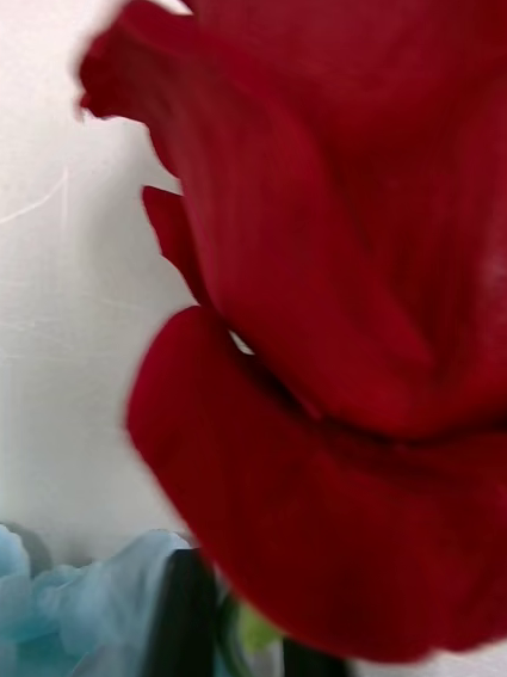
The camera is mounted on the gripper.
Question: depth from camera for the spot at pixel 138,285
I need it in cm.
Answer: 9.7

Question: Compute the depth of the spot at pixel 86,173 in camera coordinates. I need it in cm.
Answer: 9.5

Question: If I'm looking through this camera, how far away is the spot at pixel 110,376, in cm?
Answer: 10.0

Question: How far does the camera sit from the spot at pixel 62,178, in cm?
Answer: 9.6

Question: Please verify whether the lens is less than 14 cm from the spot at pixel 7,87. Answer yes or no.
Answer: yes

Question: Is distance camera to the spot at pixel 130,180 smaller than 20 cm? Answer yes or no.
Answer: yes

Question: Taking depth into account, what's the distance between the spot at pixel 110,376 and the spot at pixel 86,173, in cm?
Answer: 4.3

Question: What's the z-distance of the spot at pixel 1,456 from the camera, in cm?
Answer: 10.2

